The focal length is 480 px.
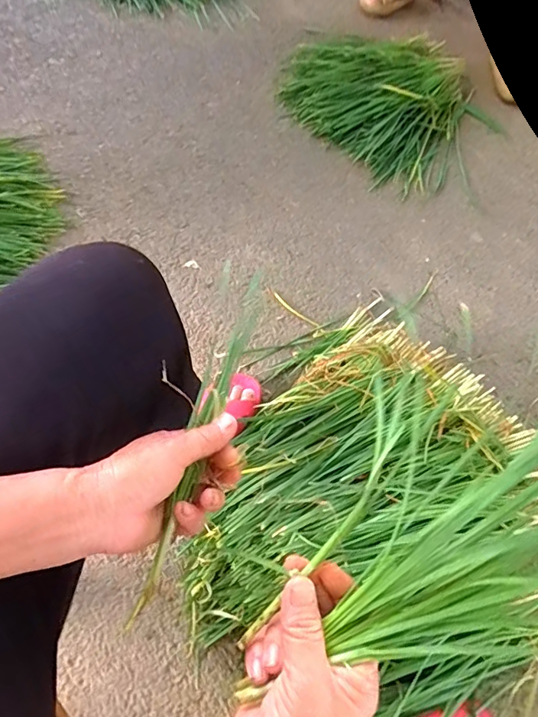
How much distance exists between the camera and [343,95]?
130.5cm

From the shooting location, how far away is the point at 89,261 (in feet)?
1.13

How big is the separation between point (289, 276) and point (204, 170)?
0.41 metres

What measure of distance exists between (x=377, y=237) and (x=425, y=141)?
0.36 metres

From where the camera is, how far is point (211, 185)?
118.6 cm

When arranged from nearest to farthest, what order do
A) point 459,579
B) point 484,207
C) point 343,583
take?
1. point 343,583
2. point 459,579
3. point 484,207

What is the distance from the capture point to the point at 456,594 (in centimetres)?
66.8

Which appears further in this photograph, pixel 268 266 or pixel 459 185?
pixel 459 185

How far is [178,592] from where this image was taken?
70.8 cm

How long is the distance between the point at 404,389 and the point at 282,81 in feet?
3.44

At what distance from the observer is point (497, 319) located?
1009 millimetres

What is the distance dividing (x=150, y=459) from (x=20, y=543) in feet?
0.28

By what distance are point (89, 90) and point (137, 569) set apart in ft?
4.85

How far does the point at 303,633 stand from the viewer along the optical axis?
0.28 m

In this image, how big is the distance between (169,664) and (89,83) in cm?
164.9

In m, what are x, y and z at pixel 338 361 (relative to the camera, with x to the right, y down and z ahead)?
(0.119, 0.006, 0.812)

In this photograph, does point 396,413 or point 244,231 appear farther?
point 244,231

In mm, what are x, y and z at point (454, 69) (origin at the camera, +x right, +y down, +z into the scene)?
(514, -800, 1327)

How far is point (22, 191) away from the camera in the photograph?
1.16 m

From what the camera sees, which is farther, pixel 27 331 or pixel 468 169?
pixel 468 169

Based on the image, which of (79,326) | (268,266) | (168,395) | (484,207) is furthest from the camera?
(484,207)

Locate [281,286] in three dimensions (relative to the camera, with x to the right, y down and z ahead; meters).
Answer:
(0.027, -0.153, 1.016)

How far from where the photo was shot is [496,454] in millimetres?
692
